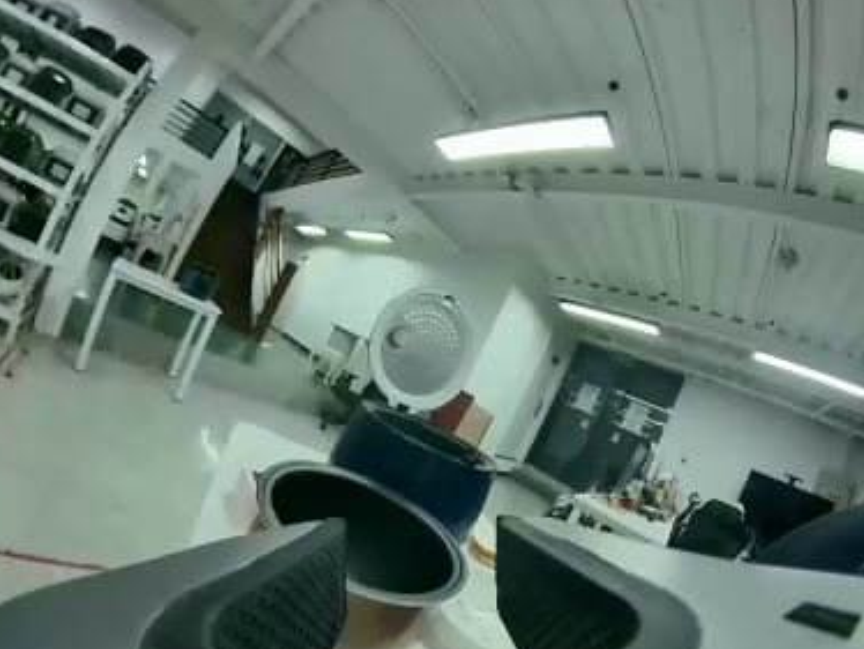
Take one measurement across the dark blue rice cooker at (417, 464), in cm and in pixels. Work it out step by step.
True size ≈ 25.5 cm
Endpoints: (349, 423), (483, 505)
Size in pixels = √((483 - 349)² + (505 - 423)²) = 157 px
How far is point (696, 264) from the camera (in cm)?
253.9
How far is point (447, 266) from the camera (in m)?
4.54
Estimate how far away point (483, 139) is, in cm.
192.9
